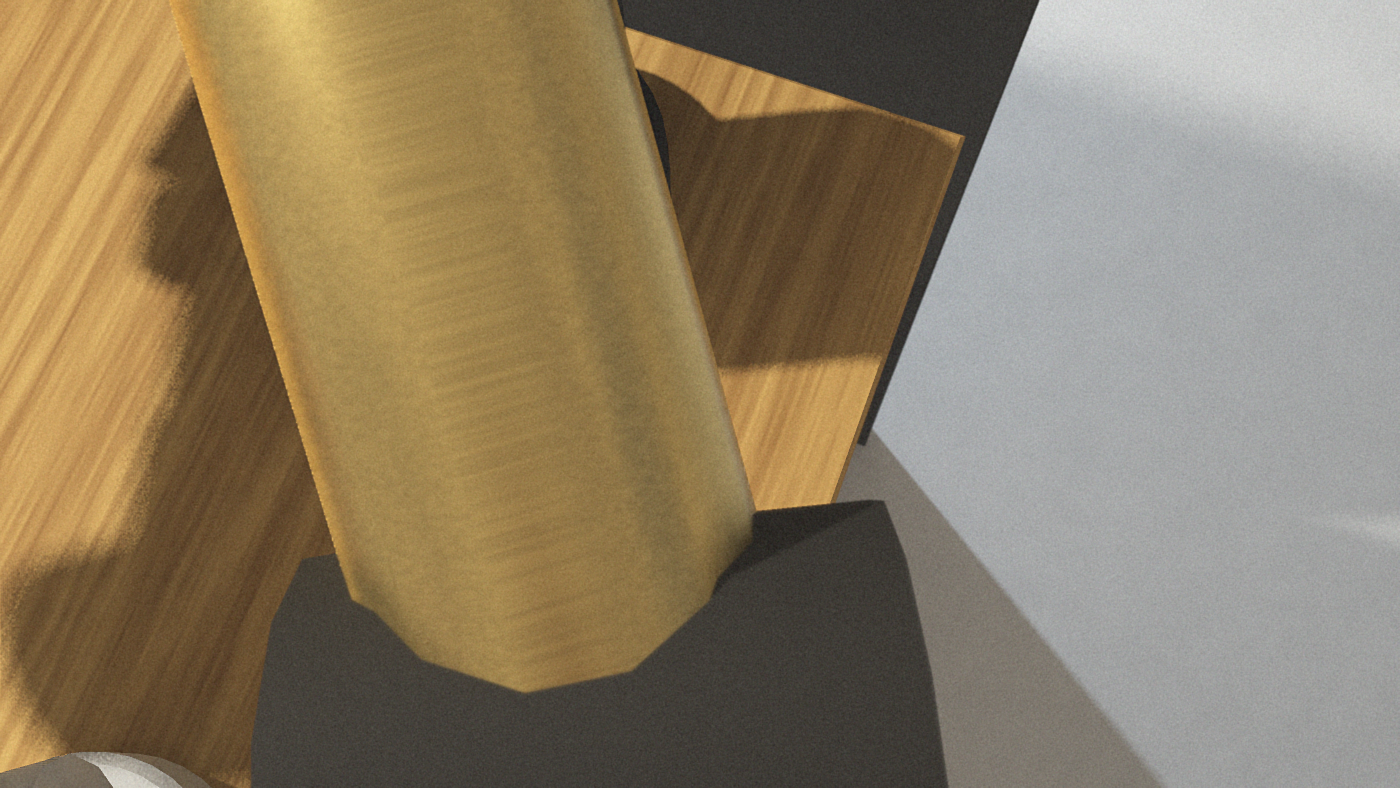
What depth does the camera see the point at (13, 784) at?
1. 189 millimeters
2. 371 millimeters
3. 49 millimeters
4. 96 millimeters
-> 2.
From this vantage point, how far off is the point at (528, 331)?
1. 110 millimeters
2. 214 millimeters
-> 2.
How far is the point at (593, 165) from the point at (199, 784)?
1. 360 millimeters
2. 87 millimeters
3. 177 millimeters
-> 1.
